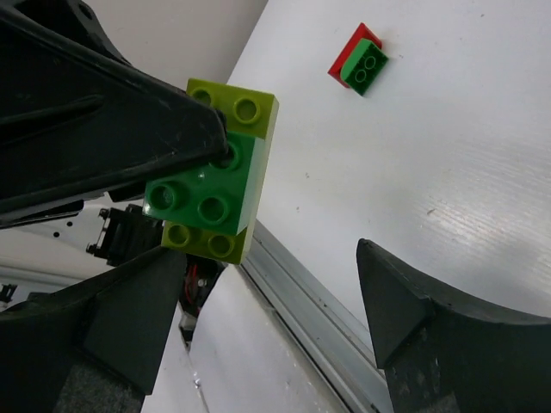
Input: Would pushing the green lego @ (x=364, y=64) away from the green brick @ (x=213, y=197) send it rightward in this image?
Output: Yes
Input: Scanning the image like a line of English text, which would you come to first, the green brick @ (x=213, y=197) or the green lego @ (x=364, y=64)?
Output: The green brick
Input: First claim: the green lego @ (x=364, y=64) is nearer the camera than the green brick @ (x=213, y=197). Second claim: the green brick @ (x=213, y=197) is nearer the camera than the green lego @ (x=364, y=64). Which is false, the second claim or the first claim?
Output: The first claim
